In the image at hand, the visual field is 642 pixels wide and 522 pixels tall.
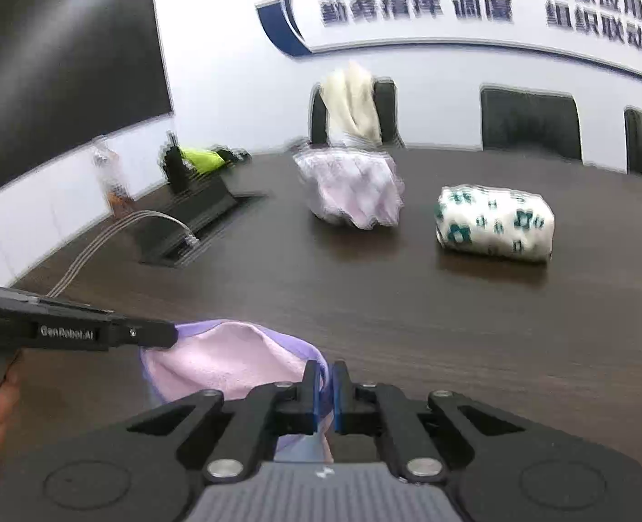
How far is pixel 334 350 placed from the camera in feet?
0.967

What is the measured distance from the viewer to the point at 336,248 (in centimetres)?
45.8

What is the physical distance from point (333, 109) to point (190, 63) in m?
1.628

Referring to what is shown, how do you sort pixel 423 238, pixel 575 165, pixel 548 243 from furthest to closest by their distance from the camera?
1. pixel 575 165
2. pixel 423 238
3. pixel 548 243

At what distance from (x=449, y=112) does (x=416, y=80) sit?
339 millimetres

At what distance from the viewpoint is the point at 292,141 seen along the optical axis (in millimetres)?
2800

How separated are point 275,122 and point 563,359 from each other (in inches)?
114.84

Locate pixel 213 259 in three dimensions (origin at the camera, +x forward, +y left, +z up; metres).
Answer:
(0.487, 0.159, 0.004)

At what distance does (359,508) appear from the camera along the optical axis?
0.141 ft

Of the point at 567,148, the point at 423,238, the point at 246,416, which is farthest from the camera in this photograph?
the point at 567,148

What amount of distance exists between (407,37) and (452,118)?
70.8 centimetres

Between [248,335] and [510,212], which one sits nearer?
[248,335]

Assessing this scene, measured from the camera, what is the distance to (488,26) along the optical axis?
1785 millimetres

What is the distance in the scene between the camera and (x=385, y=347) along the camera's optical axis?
0.288 metres

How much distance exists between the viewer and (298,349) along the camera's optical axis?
166 mm

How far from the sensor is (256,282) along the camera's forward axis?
412 millimetres

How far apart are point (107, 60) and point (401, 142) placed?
2.066m

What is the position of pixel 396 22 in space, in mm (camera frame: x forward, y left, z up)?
(2028, -545, 1776)

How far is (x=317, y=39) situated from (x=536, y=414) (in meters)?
2.820

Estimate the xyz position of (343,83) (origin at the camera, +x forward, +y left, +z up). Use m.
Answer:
(1.701, -0.117, 0.984)

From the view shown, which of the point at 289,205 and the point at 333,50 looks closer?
the point at 289,205

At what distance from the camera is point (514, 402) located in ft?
0.697
